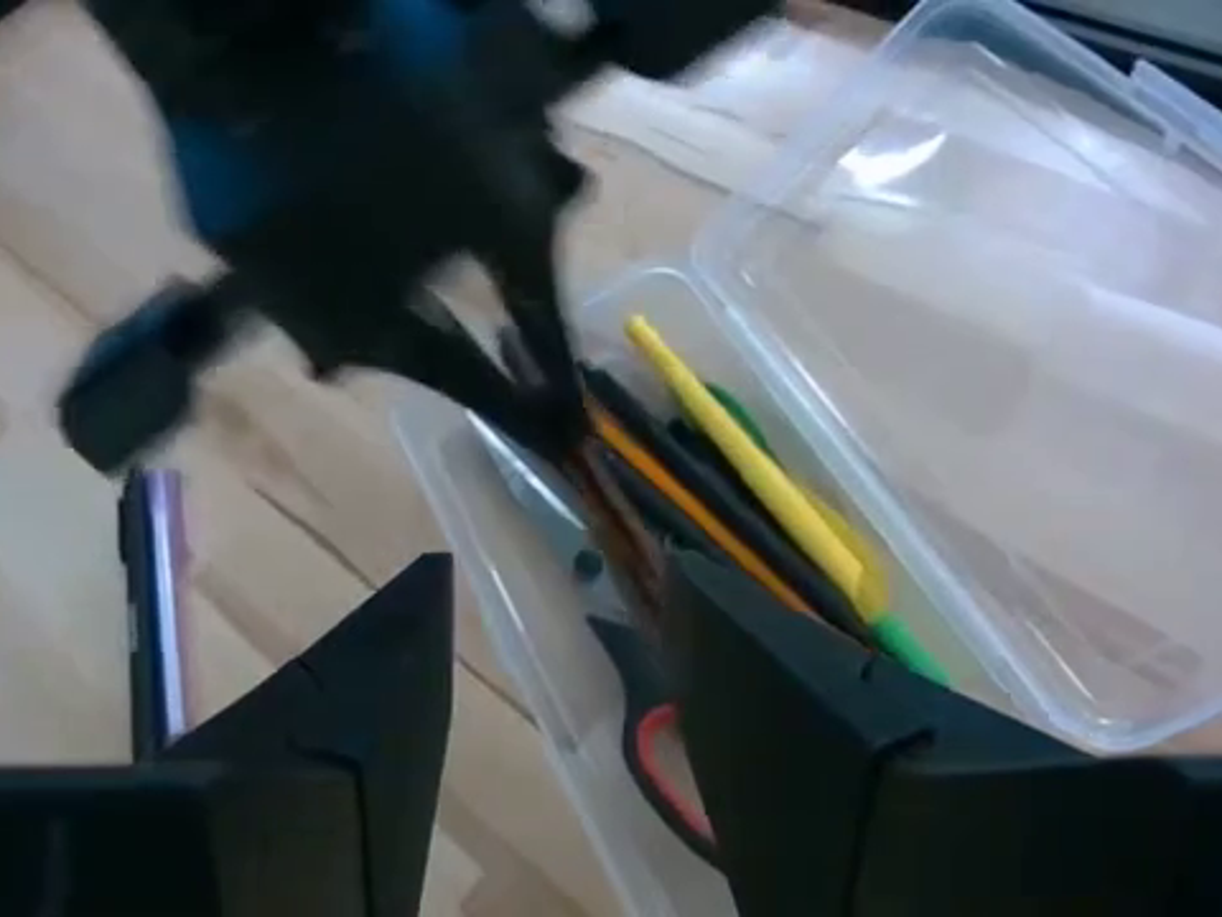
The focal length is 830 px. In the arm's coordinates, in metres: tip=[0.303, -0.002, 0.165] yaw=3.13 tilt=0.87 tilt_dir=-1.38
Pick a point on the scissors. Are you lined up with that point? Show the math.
Scissors: at (650, 709)
Going straight down, the gripper lands at: (658, 769)
Gap right in the picture ≈ -0.001 m
Gap up in the picture ≈ 0.019 m
Picture right, in the arm's axes = (cos(yaw), sin(yaw)) = (cos(3.13), sin(3.13)) = (-1.000, 0.012)
Picture up, in the arm's axes = (-sin(yaw), cos(yaw)) = (-0.012, -1.000)
Move = gap right × picture right + gap up × picture up = -0.001 × (-1.000, 0.012) + 0.019 × (-0.012, -1.000) = (0.001, -0.019) m
Goal = tip + move = (0.303, -0.002) + (0.001, -0.019) = (0.304, -0.021) m
Distance to move = √(0.001² + (-0.019)²) = 0.019 m
Lined up (within 0.02 m)? 0.019 < 0.02, so yes
